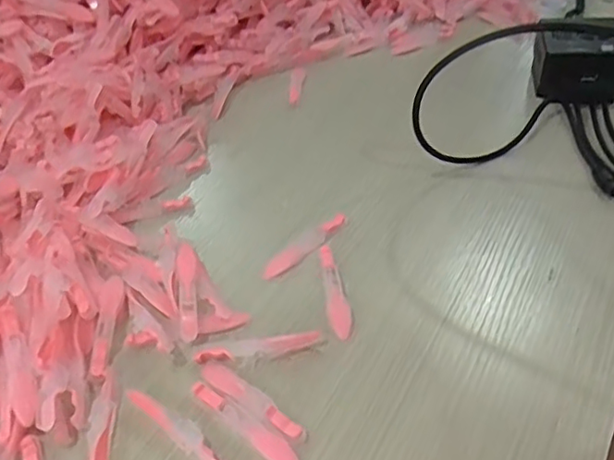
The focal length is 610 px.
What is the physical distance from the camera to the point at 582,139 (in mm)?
511

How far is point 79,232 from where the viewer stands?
448 mm

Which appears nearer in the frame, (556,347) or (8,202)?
(556,347)

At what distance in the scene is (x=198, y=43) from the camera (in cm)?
65.2

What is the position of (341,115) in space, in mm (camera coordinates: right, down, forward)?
(35, -115, 607)

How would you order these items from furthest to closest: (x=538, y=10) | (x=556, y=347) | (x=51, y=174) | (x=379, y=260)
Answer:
(x=538, y=10)
(x=51, y=174)
(x=379, y=260)
(x=556, y=347)

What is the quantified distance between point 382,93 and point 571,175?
0.219 metres

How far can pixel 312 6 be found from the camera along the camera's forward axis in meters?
0.723

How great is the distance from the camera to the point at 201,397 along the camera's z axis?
349mm

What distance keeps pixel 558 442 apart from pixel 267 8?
0.547m

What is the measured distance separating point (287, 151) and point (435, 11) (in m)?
0.299

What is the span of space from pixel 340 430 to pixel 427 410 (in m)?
0.050

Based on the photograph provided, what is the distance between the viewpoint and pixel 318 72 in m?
0.641

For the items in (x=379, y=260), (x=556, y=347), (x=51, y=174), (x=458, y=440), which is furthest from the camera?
(x=51, y=174)

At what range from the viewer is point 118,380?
1.193ft

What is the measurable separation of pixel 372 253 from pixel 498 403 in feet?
0.447

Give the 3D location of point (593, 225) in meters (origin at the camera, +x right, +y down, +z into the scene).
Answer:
(0.204, -0.003, 0.431)

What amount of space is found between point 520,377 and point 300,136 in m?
0.321

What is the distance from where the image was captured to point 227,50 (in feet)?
2.128

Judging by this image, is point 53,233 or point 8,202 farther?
point 8,202

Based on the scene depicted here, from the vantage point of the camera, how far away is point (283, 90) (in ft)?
2.020

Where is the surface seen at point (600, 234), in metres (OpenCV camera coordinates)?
(0.206, 0.003, 0.424)

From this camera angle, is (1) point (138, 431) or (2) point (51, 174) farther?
(2) point (51, 174)
